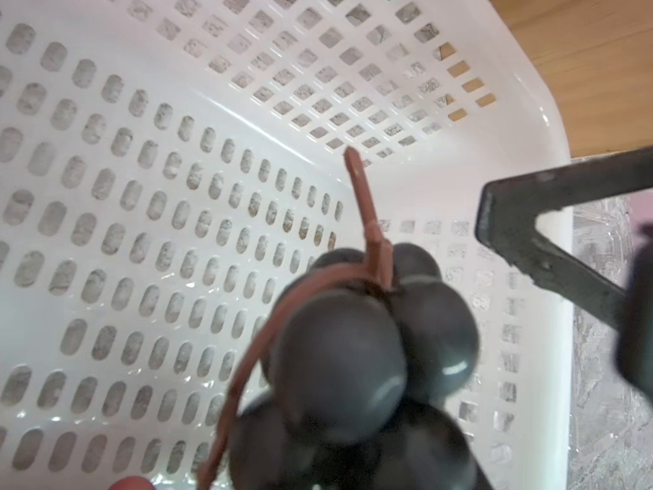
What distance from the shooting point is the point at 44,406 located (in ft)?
0.50

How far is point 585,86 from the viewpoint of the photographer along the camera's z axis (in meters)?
0.23

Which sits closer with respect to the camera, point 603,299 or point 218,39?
point 603,299

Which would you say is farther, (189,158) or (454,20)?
(189,158)

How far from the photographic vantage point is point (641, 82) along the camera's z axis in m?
0.21

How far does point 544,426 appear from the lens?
0.16 m

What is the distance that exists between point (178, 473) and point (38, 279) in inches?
3.36

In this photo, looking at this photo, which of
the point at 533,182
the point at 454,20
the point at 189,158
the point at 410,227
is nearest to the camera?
the point at 533,182

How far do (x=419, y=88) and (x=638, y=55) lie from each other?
139mm

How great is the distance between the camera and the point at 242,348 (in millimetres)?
196

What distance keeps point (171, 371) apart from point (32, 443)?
43 mm

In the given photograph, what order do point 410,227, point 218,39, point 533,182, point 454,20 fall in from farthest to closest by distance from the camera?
point 410,227, point 218,39, point 454,20, point 533,182

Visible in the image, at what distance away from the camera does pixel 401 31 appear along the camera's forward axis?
0.481ft

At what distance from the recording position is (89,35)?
15.8cm

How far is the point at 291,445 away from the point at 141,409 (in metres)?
0.12

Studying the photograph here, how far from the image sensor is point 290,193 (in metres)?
0.21

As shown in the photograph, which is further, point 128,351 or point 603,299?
point 128,351

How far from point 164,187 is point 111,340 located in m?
0.05

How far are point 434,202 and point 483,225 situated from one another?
101mm

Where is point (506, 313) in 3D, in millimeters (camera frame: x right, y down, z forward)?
(76, 26, 179)

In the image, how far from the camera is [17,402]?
0.15 meters

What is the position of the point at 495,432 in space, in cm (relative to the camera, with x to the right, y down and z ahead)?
(6.6, 6.7, 17.1)

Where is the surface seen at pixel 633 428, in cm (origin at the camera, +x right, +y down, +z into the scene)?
(38.8, 21.4, 53.5)
